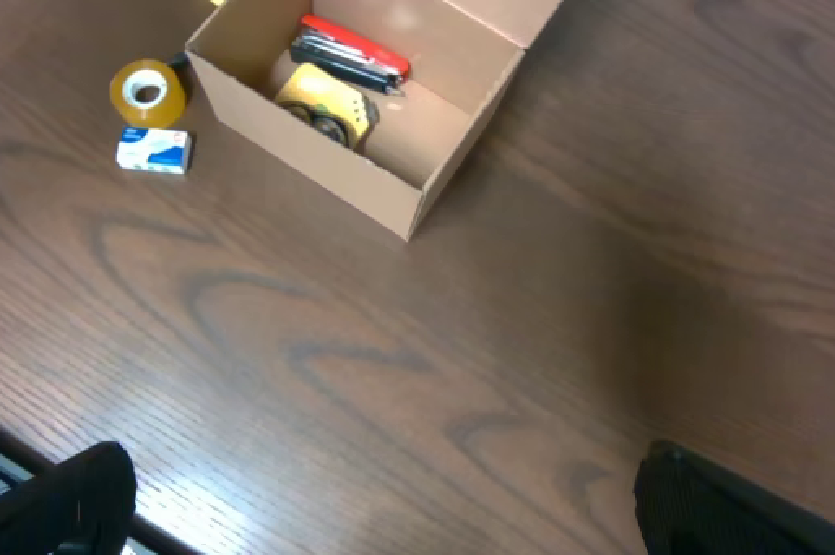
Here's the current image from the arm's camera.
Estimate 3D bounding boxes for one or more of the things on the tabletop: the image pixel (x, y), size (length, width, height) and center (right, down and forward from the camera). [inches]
- yellow tape roll: [145, 93], [2.2, 2.2, 0.8], [-8.7, -5.9, 16.6] in

